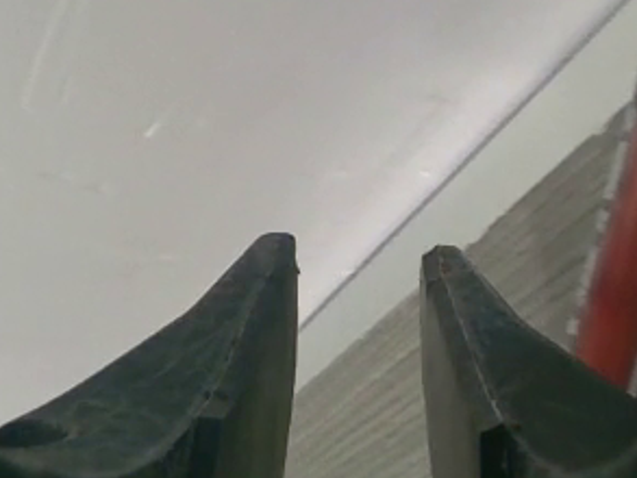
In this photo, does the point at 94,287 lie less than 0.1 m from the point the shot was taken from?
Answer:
Nope
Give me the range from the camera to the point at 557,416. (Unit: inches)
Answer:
3.2
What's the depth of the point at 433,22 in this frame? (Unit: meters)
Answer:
0.183
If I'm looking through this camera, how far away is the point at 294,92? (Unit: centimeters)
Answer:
20.0
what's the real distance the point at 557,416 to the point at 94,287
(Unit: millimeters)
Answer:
214
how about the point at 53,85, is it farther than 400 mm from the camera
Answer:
Nope
